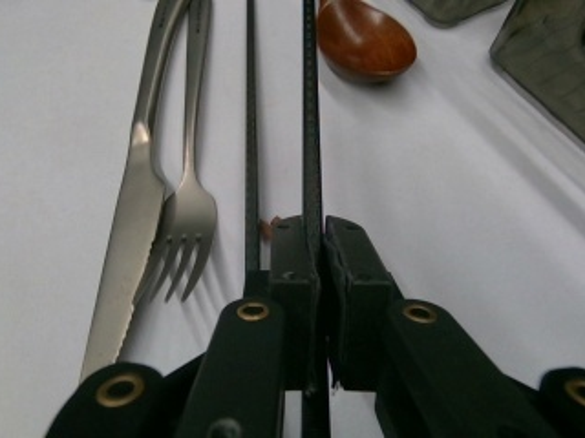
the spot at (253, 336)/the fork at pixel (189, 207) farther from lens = The fork at pixel (189, 207)
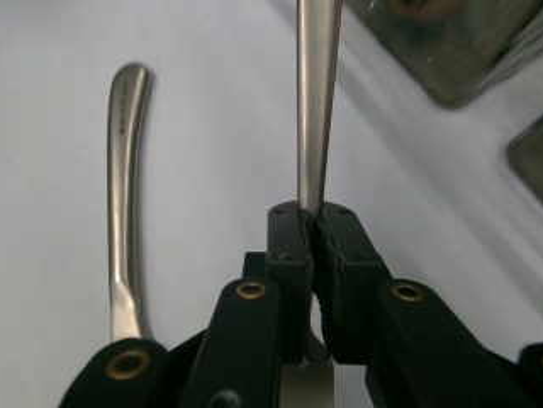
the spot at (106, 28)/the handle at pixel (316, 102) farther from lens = The spot at (106, 28)
